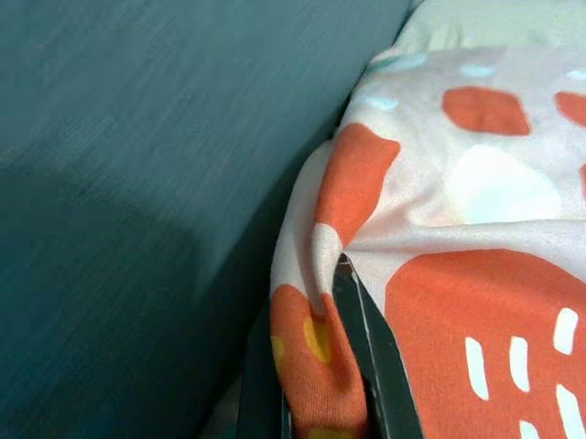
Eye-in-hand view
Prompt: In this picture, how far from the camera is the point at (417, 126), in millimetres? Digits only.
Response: 136

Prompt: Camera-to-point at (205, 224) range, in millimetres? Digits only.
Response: 109

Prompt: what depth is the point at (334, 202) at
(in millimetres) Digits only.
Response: 94

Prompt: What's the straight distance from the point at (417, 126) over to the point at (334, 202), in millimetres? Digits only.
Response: 62

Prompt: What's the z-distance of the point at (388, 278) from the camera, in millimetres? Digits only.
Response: 109

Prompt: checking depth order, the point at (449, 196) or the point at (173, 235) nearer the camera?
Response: point at (173, 235)

